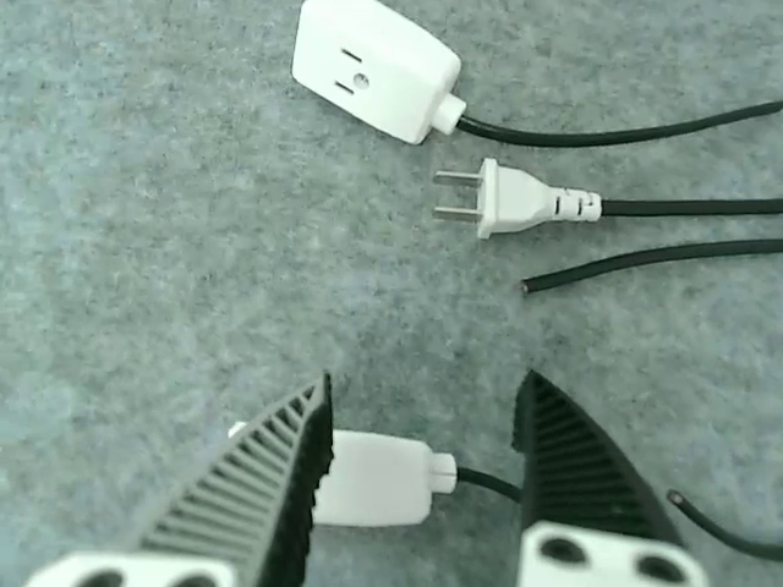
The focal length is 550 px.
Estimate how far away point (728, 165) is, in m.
0.20
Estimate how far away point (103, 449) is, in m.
0.15
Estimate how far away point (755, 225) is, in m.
0.19
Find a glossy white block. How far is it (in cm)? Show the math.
Location: (373, 481)
Edges: (382, 524), (391, 437)
Size in pixels = sqrt((391 - 382)^2 + (524 - 437)^2) = 87 px
Physical size: about 2.0 cm
Distance from the camera = focal length * physical size / size in pixels = 550 * 2.0 / 87 = 12.6 cm
